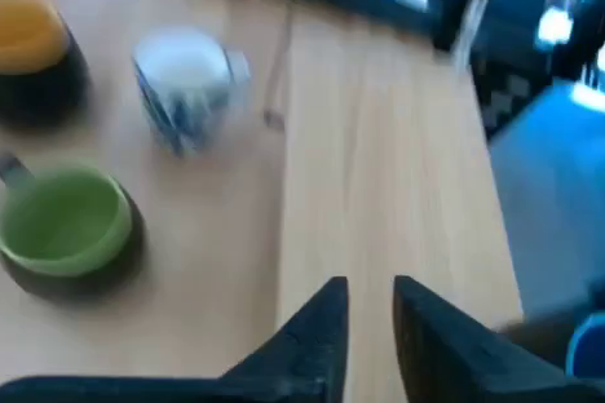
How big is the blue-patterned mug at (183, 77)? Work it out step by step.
Physical size: about 10.6 cm
Opposite edges: (152, 125), (211, 37)
Size in the image = sqrt((211 - 152)^2 + (125 - 37)^2) = 106 px
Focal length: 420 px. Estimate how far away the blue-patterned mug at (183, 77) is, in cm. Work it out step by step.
Distance = focal length * physical size / size in the image = 420 * 10.6 / 106 = 42.0 cm
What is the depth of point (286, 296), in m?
0.29
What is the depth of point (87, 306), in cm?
37.5
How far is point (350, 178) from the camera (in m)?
0.35
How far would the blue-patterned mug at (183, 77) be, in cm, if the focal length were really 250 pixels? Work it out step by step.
Distance = focal length * physical size / size in the image = 250 * 10.6 / 106 = 25.0 cm
